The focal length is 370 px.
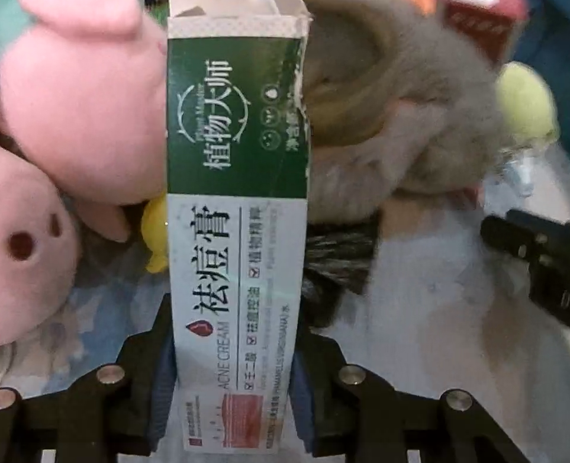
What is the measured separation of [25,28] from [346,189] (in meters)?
0.146

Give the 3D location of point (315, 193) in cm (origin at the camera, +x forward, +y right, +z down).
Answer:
(15.3, 1.3, -1.6)

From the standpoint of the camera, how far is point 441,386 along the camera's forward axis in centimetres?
17.0

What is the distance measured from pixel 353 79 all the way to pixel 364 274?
0.270ft

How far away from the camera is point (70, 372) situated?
139mm

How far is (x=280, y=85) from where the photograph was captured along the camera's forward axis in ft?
0.225

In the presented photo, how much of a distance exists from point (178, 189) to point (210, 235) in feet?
0.040

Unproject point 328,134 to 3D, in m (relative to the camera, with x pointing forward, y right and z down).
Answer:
(0.146, 0.019, -0.040)

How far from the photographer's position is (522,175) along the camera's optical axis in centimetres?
24.0

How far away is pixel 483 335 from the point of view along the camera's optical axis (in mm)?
188

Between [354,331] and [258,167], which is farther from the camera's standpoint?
[354,331]

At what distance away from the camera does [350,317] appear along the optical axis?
18.0cm

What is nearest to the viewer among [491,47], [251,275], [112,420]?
[112,420]

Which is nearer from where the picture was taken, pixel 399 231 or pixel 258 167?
pixel 258 167

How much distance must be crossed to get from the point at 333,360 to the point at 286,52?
7.3cm

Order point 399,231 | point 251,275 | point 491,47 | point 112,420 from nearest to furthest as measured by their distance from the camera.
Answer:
point 112,420 < point 251,275 < point 491,47 < point 399,231

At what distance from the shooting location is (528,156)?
0.802ft

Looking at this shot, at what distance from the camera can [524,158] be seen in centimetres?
24.3

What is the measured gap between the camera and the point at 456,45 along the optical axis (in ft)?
0.482

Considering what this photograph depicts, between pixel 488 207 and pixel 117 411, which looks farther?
pixel 488 207

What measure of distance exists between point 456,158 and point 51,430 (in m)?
0.195

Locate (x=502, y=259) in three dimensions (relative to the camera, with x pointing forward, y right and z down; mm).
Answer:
(215, 149, 20)

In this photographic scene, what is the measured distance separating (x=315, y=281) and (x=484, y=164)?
0.113 metres
